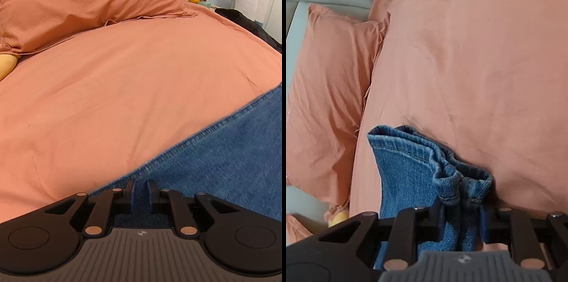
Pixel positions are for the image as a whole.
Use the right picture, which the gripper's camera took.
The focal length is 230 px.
How much distance separates the camera from point (x=412, y=142)? Answer: 0.192 m or so.
Is the pillow seen at (x=325, y=95) further back in the scene than point (x=536, y=54)? True or false? Answer: True
I need the depth offset of point (x=443, y=41) relative to point (x=344, y=267), please. Answer: 0.155 m, approximately.
Give the 3D distance separating point (x=536, y=54) and point (x=454, y=97). Answer: About 0.082 m, straight-line.
Which one is closer to the lens, point (x=454, y=97) or point (x=556, y=152), in this image? Answer: Point (x=556, y=152), I think.
